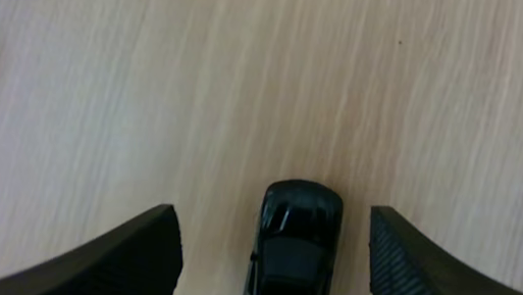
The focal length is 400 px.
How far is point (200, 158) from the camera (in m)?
0.147
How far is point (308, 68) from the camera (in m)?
0.148
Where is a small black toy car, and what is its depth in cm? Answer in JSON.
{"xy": [290, 272], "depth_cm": 12.0}
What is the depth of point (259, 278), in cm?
12.0
